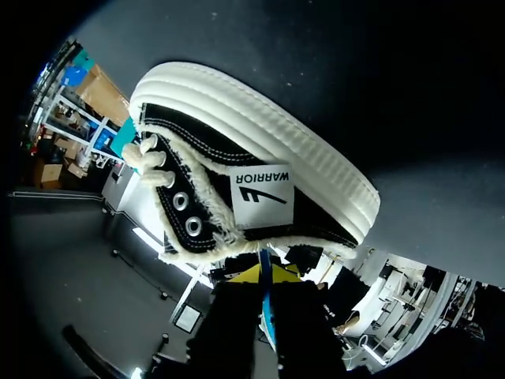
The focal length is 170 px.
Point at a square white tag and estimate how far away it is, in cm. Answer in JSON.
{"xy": [262, 189], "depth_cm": 9.3}
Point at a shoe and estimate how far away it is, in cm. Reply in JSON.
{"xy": [206, 126], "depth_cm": 8.8}
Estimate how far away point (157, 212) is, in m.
0.10
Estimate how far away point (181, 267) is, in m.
2.73
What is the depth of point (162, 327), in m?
2.18
